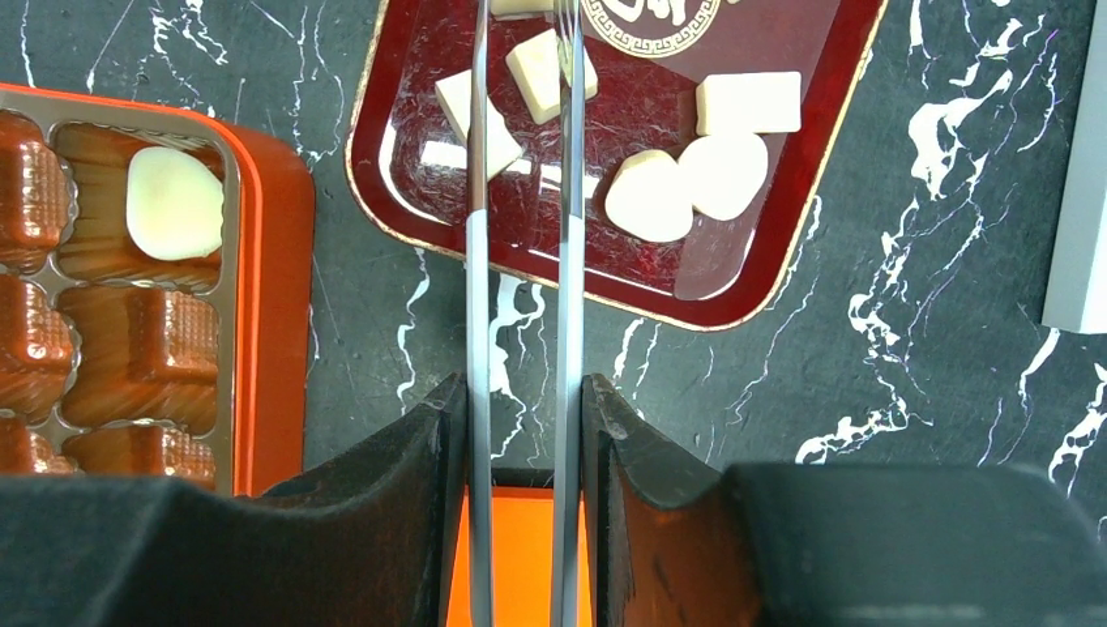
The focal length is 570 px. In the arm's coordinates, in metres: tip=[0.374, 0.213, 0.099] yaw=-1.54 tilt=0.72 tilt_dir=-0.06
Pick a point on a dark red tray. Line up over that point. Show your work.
Dark red tray: at (670, 281)
Going straight down, the gripper lands at: (515, 330)
Gap right in the image ≈ 0.063 m
Gap up in the image ≈ 0.019 m
Image right, in the arm's axes = (cos(yaw), sin(yaw)) = (cos(-1.54), sin(-1.54)) = (0.031, -1.000)
Image up, in the arm's axes = (-sin(yaw), cos(yaw)) = (1.000, 0.031)
Move = gap right × image right + gap up × image up = 0.063 × (0.031, -1.000) + 0.019 × (1.000, 0.031) = (0.021, -0.062) m
Target = tip + move = (0.374, 0.213) + (0.021, -0.062) = (0.395, 0.151) m
Distance to move = √(0.021² + (-0.062)²) = 0.065 m
Lined up to begin with (within 0.02 m)? 0.065 ≥ 0.02, so no
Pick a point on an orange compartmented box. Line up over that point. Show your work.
Orange compartmented box: at (155, 346)
Going straight down, the gripper lands at: (515, 330)
Gap right in the image ≈ -0.127 m
Gap up in the image ≈ 0.000 m
Image right, in the arm's axes = (cos(yaw), sin(yaw)) = (cos(-1.54), sin(-1.54)) = (0.031, -1.000)
Image up, in the arm's axes = (-sin(yaw), cos(yaw)) = (1.000, 0.031)
Move = gap right × image right + gap up × image up = -0.127 × (0.031, -1.000) + 0.000 × (1.000, 0.031) = (-0.004, 0.127) m
Target = tip + move = (0.374, 0.213) + (-0.004, 0.127) = (0.370, 0.340) m
Distance to move = √((-0.004)² + 0.127²) = 0.127 m
Lined up to begin with (within 0.02 m)? 0.127 ≥ 0.02, so no
